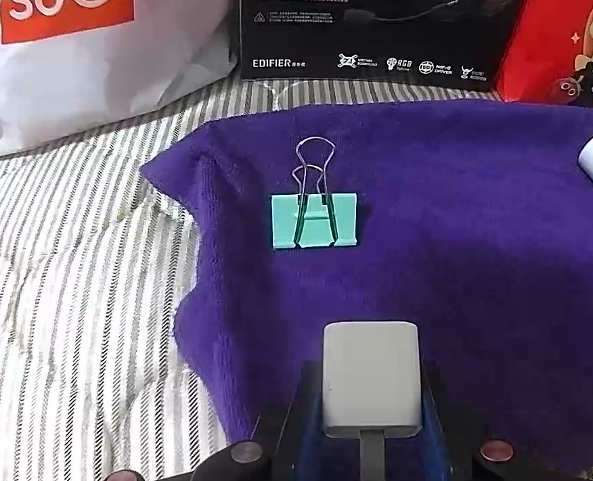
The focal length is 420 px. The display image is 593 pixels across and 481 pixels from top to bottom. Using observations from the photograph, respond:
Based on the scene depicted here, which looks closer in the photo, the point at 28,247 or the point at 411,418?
the point at 411,418

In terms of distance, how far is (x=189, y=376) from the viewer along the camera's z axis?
0.570 feet

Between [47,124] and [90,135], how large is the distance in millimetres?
39

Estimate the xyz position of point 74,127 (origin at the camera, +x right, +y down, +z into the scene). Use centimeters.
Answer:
(-15.9, -7.9, 25.5)

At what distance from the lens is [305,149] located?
8.96 inches

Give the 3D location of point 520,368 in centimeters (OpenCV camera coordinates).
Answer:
(10.3, 5.9, 16.6)

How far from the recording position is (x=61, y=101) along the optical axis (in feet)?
0.752

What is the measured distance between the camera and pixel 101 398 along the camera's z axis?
0.166 m

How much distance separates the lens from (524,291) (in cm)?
19.1

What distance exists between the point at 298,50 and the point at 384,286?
0.196m

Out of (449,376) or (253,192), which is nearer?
(449,376)

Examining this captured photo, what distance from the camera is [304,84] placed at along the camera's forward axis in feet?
1.012

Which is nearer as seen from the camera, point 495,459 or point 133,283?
point 495,459

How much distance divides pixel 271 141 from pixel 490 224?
13.1 cm

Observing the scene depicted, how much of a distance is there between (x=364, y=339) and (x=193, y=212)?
120 millimetres

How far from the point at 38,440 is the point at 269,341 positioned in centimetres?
12.4

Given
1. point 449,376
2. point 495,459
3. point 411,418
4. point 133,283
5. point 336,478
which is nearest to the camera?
point 495,459

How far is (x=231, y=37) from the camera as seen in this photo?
285mm

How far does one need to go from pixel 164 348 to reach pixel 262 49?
221 millimetres

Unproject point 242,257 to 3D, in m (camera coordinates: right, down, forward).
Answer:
(-0.024, 0.007, 0.183)

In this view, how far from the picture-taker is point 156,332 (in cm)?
18.6

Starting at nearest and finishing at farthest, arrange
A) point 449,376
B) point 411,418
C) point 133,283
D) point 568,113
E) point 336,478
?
point 411,418, point 336,478, point 449,376, point 133,283, point 568,113

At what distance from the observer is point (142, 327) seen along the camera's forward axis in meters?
0.188
